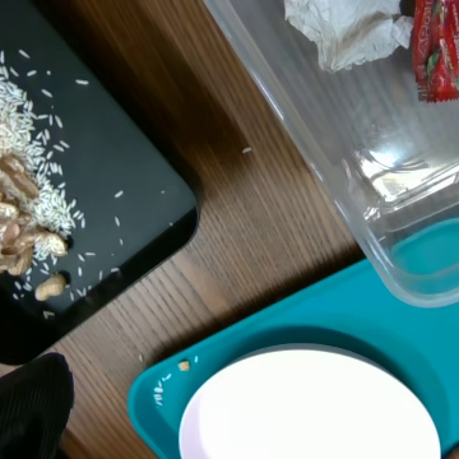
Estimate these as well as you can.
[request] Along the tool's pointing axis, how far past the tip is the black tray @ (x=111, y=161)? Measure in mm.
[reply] 179 millimetres.
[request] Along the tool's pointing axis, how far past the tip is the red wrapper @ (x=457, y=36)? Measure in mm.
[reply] 144 millimetres.
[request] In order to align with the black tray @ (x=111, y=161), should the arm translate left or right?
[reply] Looks like left.
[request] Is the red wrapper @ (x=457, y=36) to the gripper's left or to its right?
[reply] Right, that's it.
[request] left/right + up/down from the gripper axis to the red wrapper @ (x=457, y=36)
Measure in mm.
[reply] Shift 89 millimetres right and 69 millimetres up.
